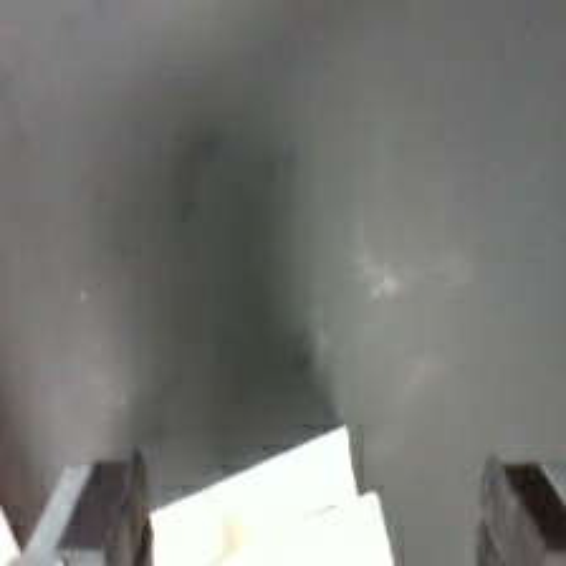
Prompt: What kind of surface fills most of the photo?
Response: A dull, scuffed grey surface

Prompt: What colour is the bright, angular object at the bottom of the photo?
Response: It is white, with a faint cream tint in places.

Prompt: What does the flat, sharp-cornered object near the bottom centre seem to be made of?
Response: It looks like paper or thin card, though the glare makes it hard to be certain.

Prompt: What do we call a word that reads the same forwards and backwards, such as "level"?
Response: It is called a palindrome.

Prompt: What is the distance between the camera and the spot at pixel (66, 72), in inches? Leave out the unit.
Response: 4.7

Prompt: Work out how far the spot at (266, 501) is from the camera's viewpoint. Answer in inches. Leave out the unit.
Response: 6.7

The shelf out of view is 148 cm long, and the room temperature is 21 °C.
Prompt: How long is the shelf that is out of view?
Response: The shelf is 148 cm long.

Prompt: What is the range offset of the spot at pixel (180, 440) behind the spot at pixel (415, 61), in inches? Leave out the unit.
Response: 1.1

